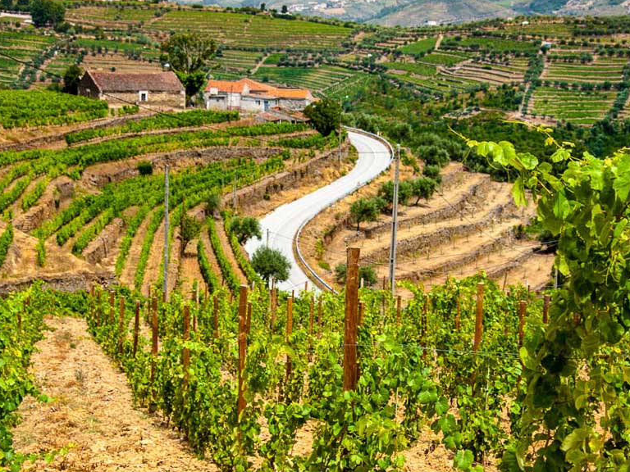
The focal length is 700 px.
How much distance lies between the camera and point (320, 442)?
5521 millimetres

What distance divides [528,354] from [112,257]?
90.2 ft

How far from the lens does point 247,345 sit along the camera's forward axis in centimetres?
821

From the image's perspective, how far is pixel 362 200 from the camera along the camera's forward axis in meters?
42.7

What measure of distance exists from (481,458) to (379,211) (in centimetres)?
3572

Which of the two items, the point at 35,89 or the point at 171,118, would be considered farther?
the point at 35,89

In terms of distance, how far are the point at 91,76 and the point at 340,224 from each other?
27.1 meters

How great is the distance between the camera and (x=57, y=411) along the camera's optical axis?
9.05 metres

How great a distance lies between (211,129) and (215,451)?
142 feet

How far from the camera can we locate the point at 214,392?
26.1 ft

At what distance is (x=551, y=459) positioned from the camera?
143 inches

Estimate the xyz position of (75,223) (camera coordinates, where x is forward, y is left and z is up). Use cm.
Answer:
(3021, 1040, 55)

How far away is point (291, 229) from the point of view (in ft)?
128

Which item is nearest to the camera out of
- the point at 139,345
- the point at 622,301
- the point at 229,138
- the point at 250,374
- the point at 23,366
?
the point at 622,301

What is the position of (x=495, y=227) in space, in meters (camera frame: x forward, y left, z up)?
(47.00, -12.12, 0.57)

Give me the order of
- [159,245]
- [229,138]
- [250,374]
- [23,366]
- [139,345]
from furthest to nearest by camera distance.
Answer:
[229,138], [159,245], [139,345], [23,366], [250,374]

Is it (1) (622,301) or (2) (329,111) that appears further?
(2) (329,111)

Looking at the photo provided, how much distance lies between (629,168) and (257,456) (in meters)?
6.05

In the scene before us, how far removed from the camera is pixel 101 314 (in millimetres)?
17260

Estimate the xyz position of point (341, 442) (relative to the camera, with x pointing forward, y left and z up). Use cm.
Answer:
(536, -21, -160)

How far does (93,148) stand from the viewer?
40108 millimetres

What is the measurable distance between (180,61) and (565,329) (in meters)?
66.9

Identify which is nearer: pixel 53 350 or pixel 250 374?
pixel 250 374
